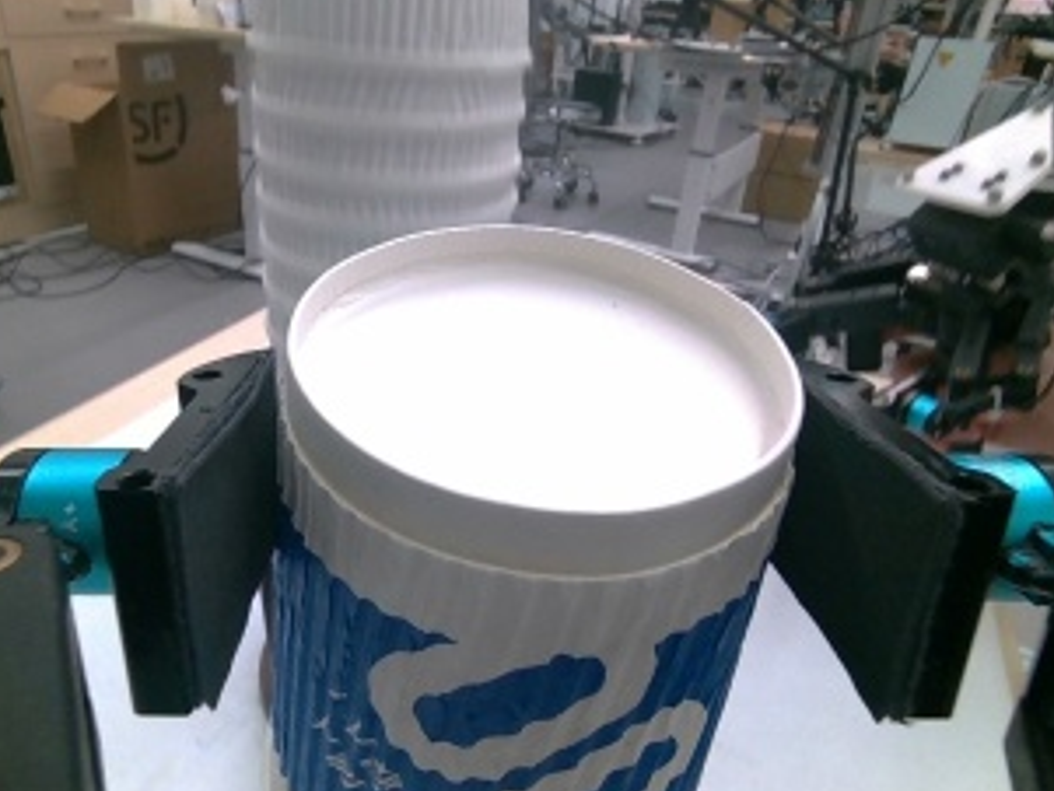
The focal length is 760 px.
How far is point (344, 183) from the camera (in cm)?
19.5
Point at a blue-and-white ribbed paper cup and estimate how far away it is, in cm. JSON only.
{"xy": [541, 393], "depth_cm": 8.6}
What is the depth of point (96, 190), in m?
2.531
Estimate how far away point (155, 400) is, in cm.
53.0
